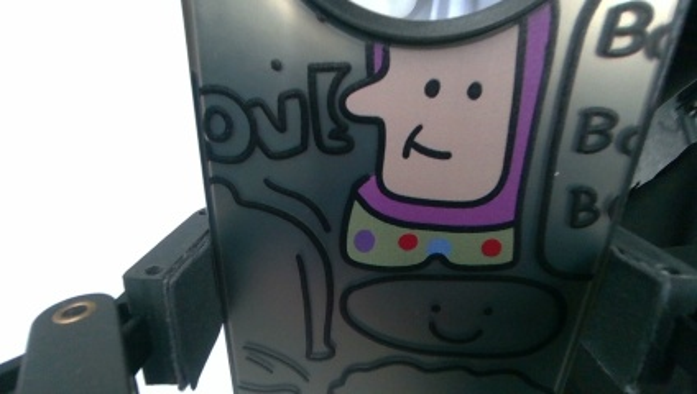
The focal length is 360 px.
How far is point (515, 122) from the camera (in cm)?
5.5
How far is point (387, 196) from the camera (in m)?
0.061
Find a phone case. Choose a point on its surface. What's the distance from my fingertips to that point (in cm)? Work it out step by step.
Where the fingertips would meet: at (379, 220), depth ≈ 11.4 cm
Phone case: at (421, 143), depth ≈ 5.7 cm
Ahead = object depth − fingertip depth = 5.7 − 11.4 = -5.7 cm
Right of the fingertips ≈ 0.2 cm
Down from the fingertips ≈ -1.6 cm
Total distance = √(ahead² + right² + down²) = √((-5.7)² + 0.2² + (-1.6)²) = 5.9 cm
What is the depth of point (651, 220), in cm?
24.0
